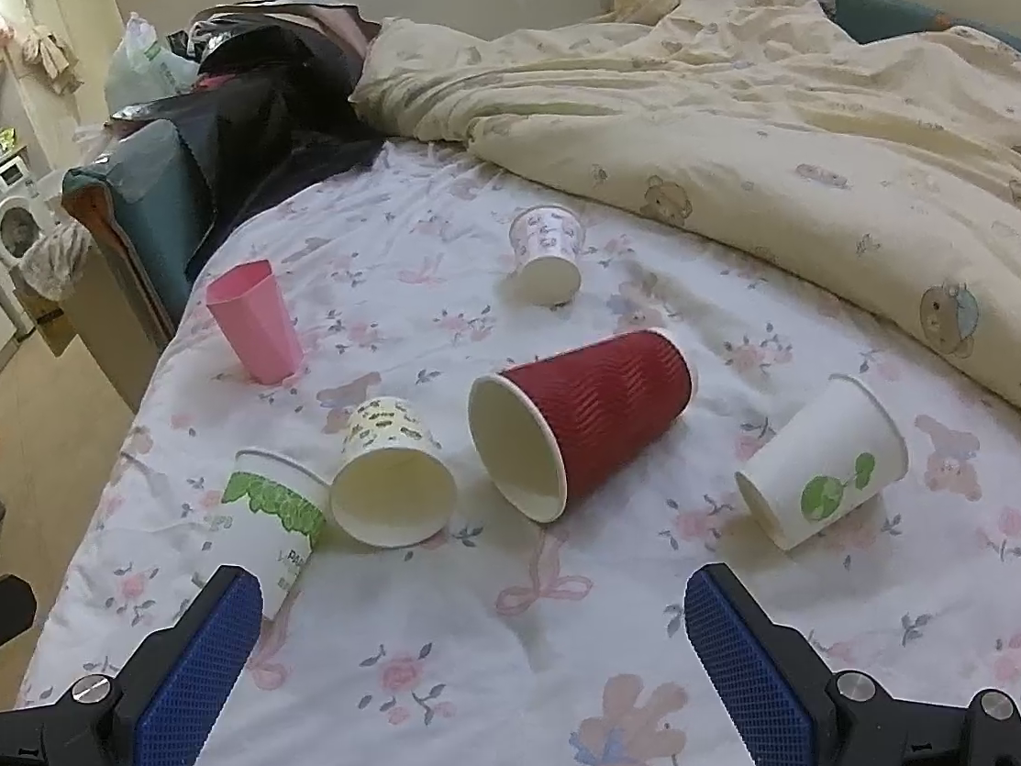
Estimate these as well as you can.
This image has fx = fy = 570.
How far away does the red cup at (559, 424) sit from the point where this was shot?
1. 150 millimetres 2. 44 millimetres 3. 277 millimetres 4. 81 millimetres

3

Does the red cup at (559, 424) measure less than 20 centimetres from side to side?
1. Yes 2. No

1

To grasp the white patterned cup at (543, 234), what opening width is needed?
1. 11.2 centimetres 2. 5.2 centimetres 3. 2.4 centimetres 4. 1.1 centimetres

2

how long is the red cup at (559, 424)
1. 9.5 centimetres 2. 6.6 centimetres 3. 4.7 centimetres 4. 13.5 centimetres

4

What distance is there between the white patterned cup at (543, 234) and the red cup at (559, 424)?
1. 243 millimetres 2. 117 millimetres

1

